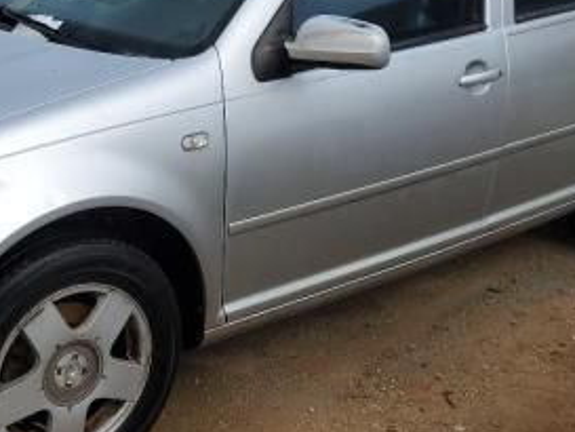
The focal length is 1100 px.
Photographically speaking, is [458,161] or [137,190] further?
[458,161]

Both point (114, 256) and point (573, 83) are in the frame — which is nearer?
point (114, 256)

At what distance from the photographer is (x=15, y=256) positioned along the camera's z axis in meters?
2.56

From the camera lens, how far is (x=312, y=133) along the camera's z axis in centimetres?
309

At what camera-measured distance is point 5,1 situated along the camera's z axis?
3.35m

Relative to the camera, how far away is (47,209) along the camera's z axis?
2.53m

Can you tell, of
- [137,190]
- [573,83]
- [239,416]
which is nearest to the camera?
[137,190]

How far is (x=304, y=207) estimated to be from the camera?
316 centimetres

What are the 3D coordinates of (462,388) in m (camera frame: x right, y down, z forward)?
(0.55, 0.54, 3.62)

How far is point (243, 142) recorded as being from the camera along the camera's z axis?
9.62ft

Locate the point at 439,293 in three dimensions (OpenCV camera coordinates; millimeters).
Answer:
(564, 289, 4260)

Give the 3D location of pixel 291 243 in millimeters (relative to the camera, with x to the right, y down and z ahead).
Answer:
(10, 77, 3180)

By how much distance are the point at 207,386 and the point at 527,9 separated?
1.65 metres

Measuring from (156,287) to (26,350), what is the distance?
376 millimetres

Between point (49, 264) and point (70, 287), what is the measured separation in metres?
0.11

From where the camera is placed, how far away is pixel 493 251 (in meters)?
4.68

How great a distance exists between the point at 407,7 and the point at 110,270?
133 cm

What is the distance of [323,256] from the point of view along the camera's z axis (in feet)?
10.8

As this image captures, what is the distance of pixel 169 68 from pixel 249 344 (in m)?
1.25

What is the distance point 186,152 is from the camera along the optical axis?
2.81 m

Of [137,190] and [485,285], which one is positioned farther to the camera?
[485,285]

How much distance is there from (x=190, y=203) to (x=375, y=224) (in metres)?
0.77

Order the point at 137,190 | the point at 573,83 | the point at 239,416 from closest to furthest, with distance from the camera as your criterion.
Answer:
the point at 137,190, the point at 239,416, the point at 573,83
